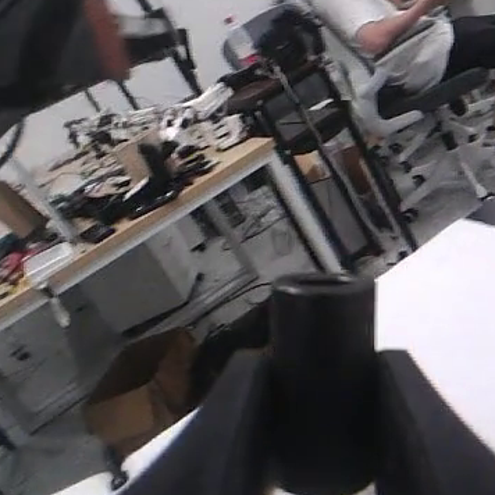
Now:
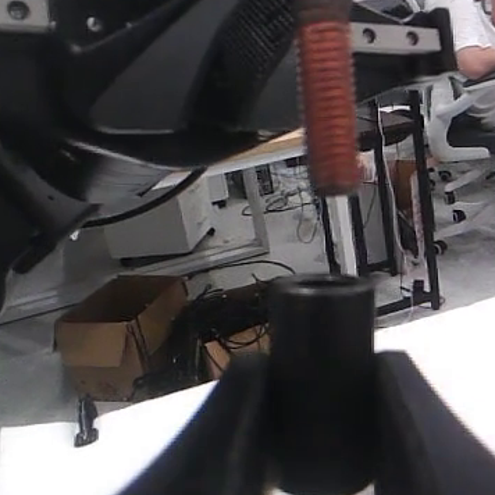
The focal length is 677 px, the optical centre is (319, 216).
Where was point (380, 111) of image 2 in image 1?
[309, 111]
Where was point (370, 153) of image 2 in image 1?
[315, 152]
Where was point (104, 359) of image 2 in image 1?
[139, 425]
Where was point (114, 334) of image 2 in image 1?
[139, 399]
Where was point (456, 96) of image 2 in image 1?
[372, 73]
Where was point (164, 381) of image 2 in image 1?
hidden
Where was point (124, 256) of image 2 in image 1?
[126, 328]
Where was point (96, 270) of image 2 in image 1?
[104, 351]
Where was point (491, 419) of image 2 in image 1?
[445, 335]
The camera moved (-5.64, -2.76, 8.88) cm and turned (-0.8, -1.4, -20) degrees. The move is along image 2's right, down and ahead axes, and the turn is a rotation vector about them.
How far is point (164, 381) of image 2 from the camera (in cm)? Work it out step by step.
In image 1: hidden, so can't triangulate
Estimated depth ≈ 214.4 cm
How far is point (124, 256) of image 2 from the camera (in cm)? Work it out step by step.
In image 1: (126, 328)
Lens distortion: small
Without the rotation = (126, 328) rotated by (0.8, 1.4, 20) degrees = (119, 249)
Shift in y = 249 - 256 = -7 px, too small to triangulate
Estimated depth ≈ 328.1 cm
